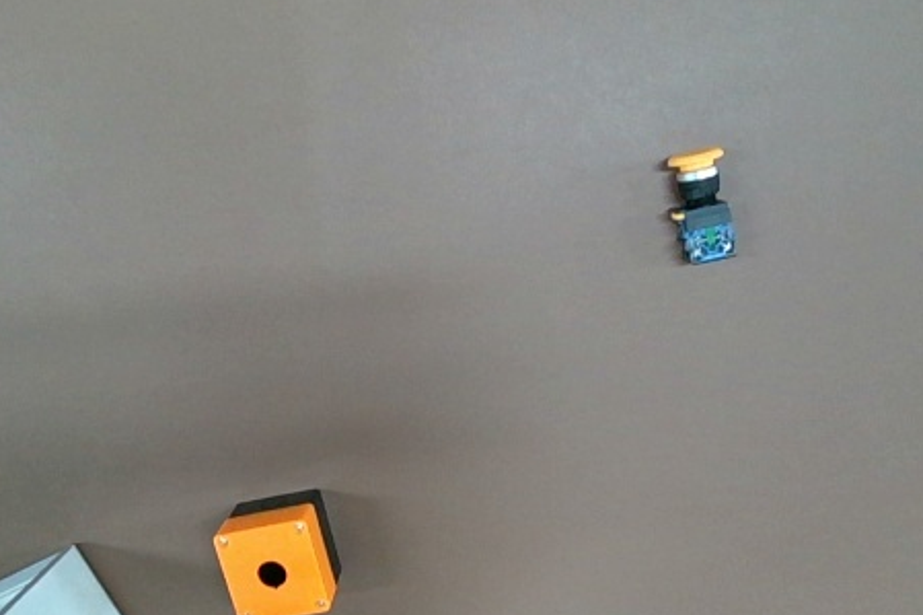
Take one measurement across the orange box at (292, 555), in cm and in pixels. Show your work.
Physical size ~ 8.4 cm
Edges: (223, 569), (334, 548)
Size in pixels = sqrt((334 - 223)**2 + (569 - 548)**2) = 113 px
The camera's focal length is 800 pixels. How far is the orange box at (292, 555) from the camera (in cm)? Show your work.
Distance from the camera = focal length * physical size / size in pixels = 800 * 8.4 / 113 = 59.5 cm
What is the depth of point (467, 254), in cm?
59.6
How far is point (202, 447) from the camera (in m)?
0.63
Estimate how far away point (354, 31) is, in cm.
55.3
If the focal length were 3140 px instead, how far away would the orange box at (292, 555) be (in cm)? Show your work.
Distance from the camera = focal length * physical size / size in pixels = 3140 * 8.4 / 113 = 233.4 cm
